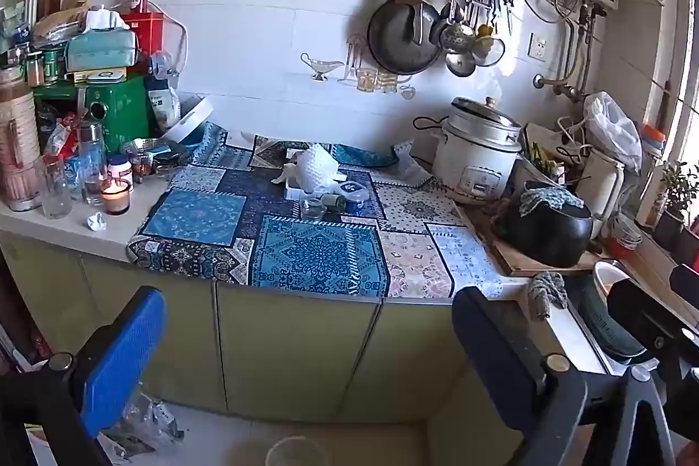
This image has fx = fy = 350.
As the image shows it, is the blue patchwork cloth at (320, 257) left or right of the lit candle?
right
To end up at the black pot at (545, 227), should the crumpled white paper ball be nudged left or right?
right
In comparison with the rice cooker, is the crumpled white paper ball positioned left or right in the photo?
left
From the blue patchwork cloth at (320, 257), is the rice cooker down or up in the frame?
up
